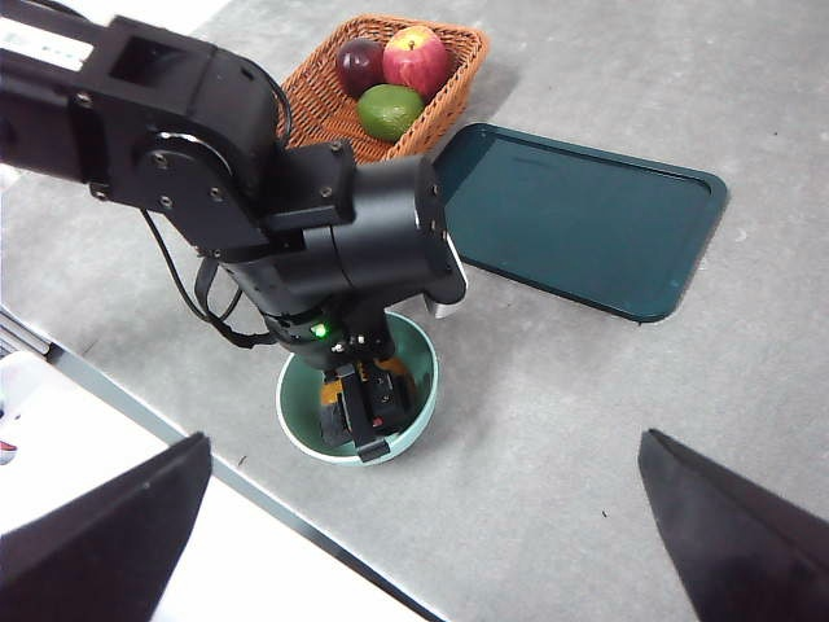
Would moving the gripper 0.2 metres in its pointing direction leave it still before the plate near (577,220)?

Yep

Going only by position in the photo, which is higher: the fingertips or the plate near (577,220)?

The plate near (577,220) is higher in the photo.

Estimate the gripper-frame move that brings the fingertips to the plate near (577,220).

The hand-frame displacement from the fingertips to the plate near (577,220) is 0.135 metres to the right, 0.043 metres down and 0.409 metres forward.

